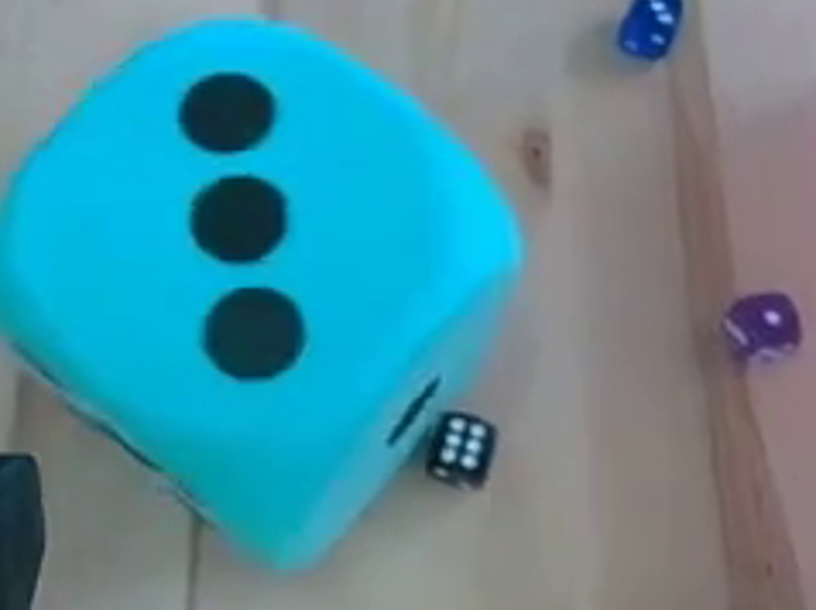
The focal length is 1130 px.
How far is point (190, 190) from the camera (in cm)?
19.6
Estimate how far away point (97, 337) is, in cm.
18.7
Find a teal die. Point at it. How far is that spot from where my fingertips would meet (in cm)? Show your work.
Where the fingertips would meet: at (475, 516), depth ~ 10.9 cm
Teal die: at (252, 248), depth ~ 19.2 cm
Ahead = object depth - fingertip depth = 19.2 - 10.9 = 8.3 cm
Right of the fingertips ~ -3.0 cm
Down from the fingertips ~ -3.2 cm
Total distance = sqrt(ahead**2 + right**2 + down**2) = sqrt(8.3**2 + (-3.0)**2 + (-3.2)**2) = 9.4 cm
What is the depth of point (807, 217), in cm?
28.5
